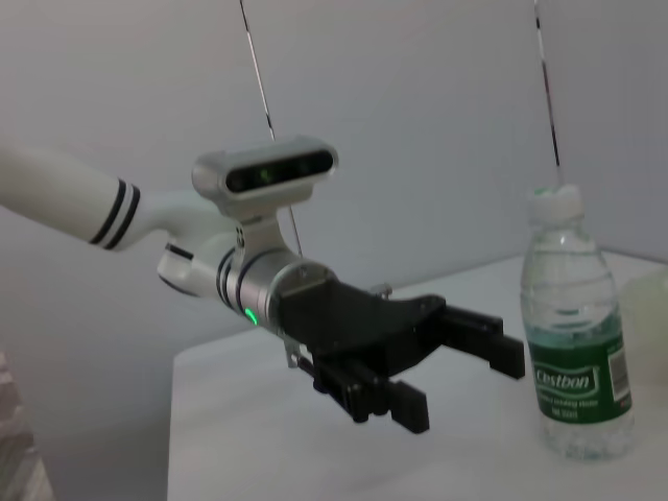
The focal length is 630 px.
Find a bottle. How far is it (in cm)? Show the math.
Position in the image: (576, 344)
Endpoints: (550, 188), (596, 458)
Size in pixels = sqrt((596 - 550)^2 + (458 - 188)^2) = 274 px
True size: about 17.5 cm
Depth = focal length * true size / size in pixels = 630 * 17.5 / 274 = 40.2 cm
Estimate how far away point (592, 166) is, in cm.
84.3
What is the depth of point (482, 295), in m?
0.80
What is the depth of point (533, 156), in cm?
90.7
